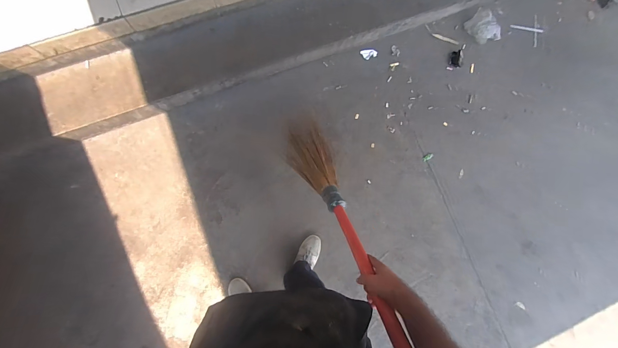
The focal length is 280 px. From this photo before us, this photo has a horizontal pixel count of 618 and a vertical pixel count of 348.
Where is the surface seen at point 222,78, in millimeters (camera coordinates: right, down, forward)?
(-453, -501, 1456)

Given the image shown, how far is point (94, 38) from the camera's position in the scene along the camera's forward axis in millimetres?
1213

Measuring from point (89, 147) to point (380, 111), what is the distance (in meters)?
1.559

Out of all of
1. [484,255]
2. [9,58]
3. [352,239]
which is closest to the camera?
[352,239]

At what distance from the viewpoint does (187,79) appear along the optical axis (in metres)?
1.413

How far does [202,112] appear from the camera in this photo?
1461 mm

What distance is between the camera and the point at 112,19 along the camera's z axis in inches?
47.08

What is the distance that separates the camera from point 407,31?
5.319 ft

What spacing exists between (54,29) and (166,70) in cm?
59.0

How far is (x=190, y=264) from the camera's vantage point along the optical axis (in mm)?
1395

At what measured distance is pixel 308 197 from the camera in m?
1.534

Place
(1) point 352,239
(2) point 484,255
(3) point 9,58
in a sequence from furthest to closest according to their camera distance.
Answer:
1. (2) point 484,255
2. (3) point 9,58
3. (1) point 352,239

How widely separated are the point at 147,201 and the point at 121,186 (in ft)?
0.479

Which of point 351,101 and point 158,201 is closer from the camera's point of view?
point 158,201

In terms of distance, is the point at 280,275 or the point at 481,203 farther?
the point at 481,203

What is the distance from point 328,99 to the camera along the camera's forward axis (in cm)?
160.1

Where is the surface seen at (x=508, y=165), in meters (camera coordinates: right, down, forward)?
(1.196, -0.052, 1.660)

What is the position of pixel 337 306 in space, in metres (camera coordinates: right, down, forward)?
(0.071, 0.332, 0.691)

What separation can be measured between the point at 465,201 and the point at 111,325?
6.821 feet

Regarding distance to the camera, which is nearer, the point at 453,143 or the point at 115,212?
the point at 115,212

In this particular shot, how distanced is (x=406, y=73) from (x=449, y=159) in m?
0.577

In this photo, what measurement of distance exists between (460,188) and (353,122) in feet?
2.430

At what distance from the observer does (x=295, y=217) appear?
151.8 cm
